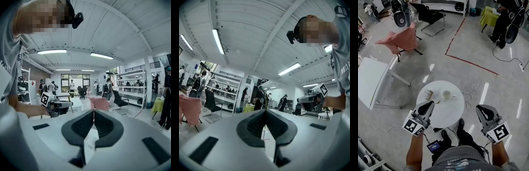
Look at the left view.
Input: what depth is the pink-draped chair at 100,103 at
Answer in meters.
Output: Approximately 1.307 meters.
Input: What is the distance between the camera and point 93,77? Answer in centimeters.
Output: 465.1 centimeters from the camera.
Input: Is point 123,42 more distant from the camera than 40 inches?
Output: Yes
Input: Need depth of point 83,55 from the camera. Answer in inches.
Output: Approximately 102.6 inches.
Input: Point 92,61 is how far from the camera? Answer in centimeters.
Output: Approximately 340.4 centimeters.
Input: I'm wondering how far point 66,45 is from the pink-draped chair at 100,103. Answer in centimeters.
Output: About 250.9 centimeters.
